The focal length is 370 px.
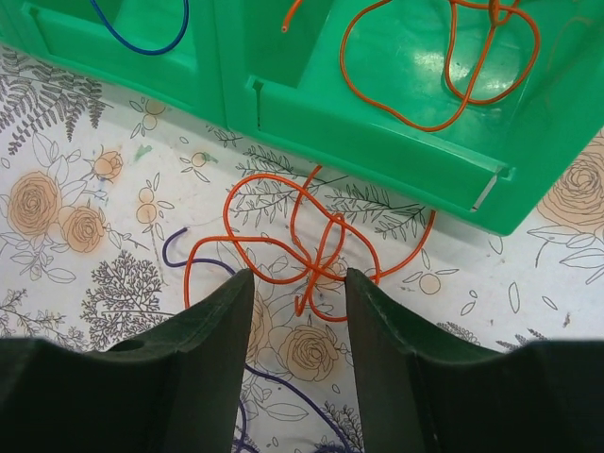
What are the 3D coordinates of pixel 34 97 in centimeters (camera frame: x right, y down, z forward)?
(-16.7, -8.3, 22.9)

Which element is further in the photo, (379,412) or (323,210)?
(323,210)

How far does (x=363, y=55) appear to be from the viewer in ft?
0.58

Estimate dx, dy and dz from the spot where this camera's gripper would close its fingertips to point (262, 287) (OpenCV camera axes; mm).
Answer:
(-18, 9, 35)

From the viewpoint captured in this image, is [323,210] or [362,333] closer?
[362,333]

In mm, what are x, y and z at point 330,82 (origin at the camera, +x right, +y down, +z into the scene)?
(14, -72, 179)

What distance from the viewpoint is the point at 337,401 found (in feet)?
0.56

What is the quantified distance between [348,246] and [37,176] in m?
0.19

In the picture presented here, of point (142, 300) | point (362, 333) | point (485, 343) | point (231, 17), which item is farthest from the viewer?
point (142, 300)

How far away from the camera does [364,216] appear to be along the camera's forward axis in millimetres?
175

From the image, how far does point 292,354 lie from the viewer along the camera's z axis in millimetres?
179

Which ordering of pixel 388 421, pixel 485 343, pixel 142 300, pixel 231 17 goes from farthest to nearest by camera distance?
pixel 142 300 > pixel 485 343 > pixel 231 17 > pixel 388 421

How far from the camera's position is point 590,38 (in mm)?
100

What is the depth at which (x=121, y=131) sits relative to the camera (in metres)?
0.21

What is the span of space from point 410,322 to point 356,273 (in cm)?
4.9

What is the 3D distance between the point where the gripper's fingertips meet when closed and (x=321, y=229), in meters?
0.04

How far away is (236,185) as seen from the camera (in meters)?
0.19

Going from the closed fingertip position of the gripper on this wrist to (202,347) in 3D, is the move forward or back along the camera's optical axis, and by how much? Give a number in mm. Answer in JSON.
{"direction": "back", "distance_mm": 76}

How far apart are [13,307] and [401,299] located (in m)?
0.23

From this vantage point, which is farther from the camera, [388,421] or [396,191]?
[396,191]

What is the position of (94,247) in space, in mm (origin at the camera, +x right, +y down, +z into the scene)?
(-118, 10, 210)

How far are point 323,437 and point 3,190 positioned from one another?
239 mm

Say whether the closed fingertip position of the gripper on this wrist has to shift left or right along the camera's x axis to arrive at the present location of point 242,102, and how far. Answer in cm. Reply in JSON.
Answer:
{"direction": "left", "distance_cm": 2.2}

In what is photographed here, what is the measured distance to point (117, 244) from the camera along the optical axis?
20.6 cm

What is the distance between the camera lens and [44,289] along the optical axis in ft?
0.71

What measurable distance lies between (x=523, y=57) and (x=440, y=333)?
137 millimetres

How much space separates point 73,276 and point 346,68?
18.9cm
